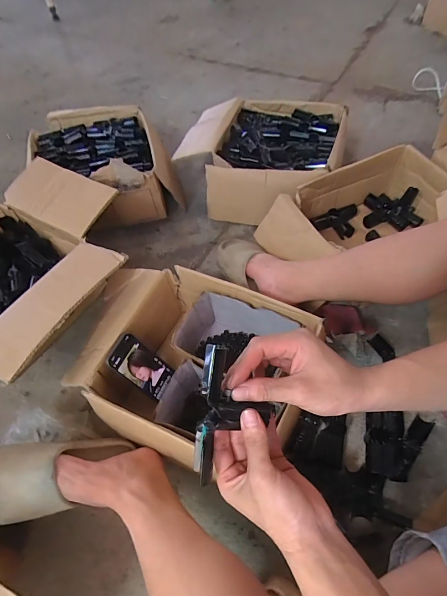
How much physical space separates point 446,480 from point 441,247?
15.32 inches

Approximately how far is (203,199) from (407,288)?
0.687 meters

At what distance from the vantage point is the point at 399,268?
543 millimetres

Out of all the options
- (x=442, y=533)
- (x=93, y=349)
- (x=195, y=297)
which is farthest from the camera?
(x=195, y=297)

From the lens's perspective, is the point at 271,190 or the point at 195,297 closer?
the point at 195,297

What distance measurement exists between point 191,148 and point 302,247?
1.549ft

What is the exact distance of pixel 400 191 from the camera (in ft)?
2.950

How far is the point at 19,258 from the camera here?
825 mm

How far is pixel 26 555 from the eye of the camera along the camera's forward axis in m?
0.487

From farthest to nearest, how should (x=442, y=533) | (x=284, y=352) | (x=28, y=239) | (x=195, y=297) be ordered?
(x=28, y=239) → (x=195, y=297) → (x=442, y=533) → (x=284, y=352)

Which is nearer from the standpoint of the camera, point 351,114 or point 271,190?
point 271,190

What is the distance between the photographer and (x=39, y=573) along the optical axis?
473 mm

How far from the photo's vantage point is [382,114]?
49.80 inches

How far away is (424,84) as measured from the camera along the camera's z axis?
130.4 centimetres

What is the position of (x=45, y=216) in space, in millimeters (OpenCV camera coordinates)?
(-390, -165, 812)

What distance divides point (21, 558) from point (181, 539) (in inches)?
12.33

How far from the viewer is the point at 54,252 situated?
0.878 meters

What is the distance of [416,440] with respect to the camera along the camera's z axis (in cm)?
53.5

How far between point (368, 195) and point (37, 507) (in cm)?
99.3

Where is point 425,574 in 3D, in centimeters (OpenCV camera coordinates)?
(24.2, 33.0, 32.5)

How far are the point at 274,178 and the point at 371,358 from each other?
49.5 cm

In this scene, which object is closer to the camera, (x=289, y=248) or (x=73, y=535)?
(x=73, y=535)

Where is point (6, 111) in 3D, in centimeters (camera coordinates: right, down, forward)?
(-83.9, -69.9, 153.0)
